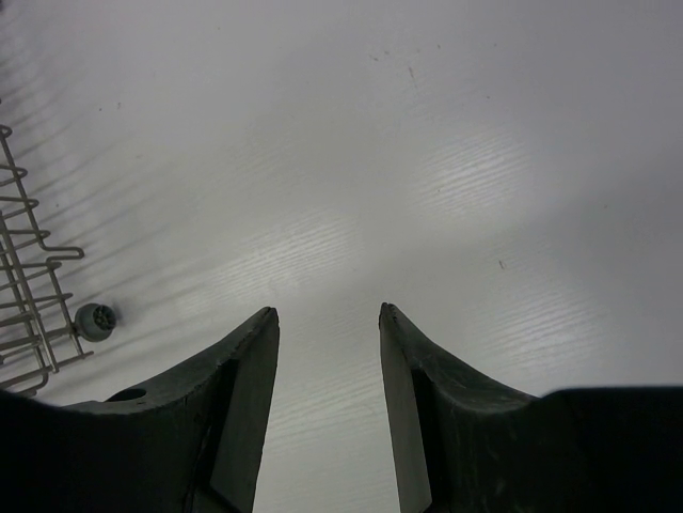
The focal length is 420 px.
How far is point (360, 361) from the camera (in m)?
0.36
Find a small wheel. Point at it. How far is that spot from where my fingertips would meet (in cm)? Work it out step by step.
Where the fingertips would meet: pixel (328, 314), depth ≈ 14.9 cm
Small wheel: pixel (96, 320), depth ≈ 37.2 cm
Forward = object depth - fingertip depth = 37.2 - 14.9 = 22.3 cm
Right of the fingertips ≈ -21.5 cm
Down from the fingertips ≈ 3.5 cm
Distance = √(forward² + right² + down²) = √(22.3² + (-21.5)² + 3.5²) = 31.2 cm
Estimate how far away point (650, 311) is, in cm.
31.2
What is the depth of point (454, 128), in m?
0.33
